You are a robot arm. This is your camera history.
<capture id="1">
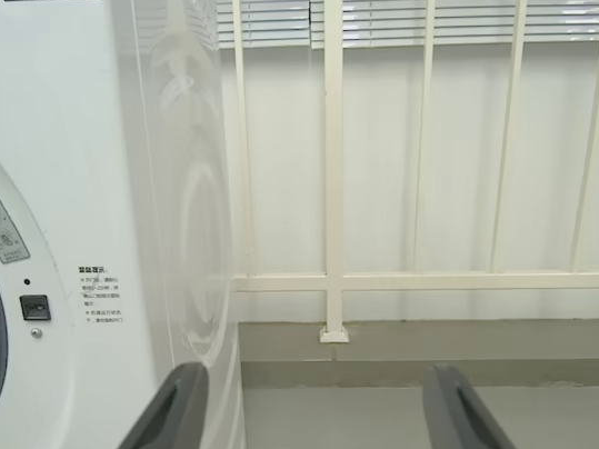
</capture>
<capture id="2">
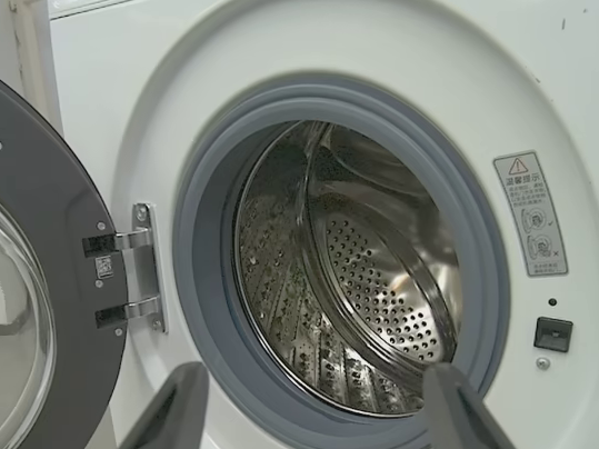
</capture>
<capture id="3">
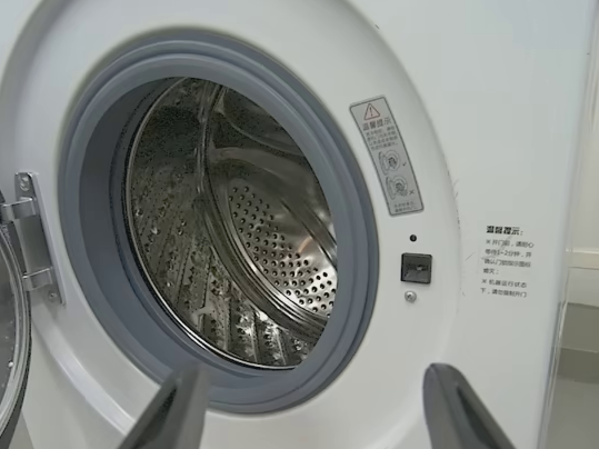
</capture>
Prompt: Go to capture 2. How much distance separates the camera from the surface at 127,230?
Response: 0.58 m

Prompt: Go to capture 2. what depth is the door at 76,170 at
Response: 0.52 m

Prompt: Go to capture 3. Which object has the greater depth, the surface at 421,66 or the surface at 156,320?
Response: the surface at 156,320

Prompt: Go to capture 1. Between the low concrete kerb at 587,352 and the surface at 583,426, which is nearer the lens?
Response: the surface at 583,426

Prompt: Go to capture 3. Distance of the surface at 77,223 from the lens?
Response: 0.55 m

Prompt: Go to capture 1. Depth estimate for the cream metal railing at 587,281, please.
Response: 1.40 m

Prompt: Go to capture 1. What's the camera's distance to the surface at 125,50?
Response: 0.41 m

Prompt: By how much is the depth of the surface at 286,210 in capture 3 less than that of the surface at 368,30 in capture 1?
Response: 0.65 m

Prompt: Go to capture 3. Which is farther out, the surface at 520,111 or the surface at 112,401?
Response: the surface at 112,401

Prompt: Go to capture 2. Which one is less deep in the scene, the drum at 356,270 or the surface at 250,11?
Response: the surface at 250,11

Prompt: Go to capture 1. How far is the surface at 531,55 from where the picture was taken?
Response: 1.39 m

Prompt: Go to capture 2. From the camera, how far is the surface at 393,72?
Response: 0.40 m

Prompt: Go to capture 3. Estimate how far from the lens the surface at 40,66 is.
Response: 0.52 m

